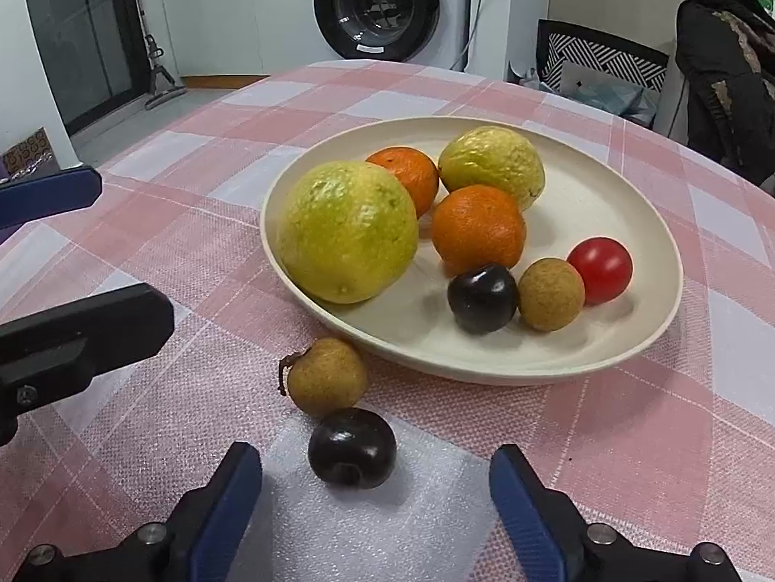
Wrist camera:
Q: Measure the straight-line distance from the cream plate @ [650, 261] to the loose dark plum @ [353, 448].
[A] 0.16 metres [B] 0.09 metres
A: A
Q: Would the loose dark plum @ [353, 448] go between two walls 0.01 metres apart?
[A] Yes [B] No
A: B
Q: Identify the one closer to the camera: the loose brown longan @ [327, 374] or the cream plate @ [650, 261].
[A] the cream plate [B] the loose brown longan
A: B
